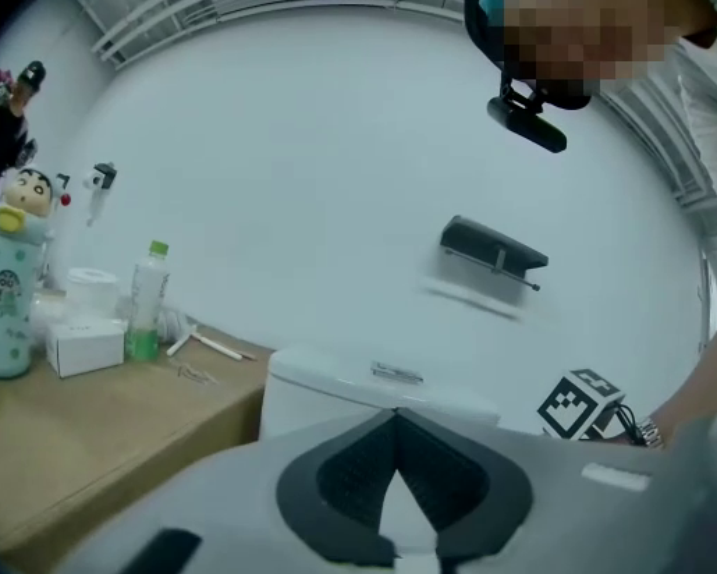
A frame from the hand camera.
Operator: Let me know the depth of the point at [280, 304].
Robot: 0.545 metres
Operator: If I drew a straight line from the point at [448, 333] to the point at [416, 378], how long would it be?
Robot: 0.247 metres
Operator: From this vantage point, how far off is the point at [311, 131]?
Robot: 0.613 metres
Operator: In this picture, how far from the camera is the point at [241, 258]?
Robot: 0.570 metres
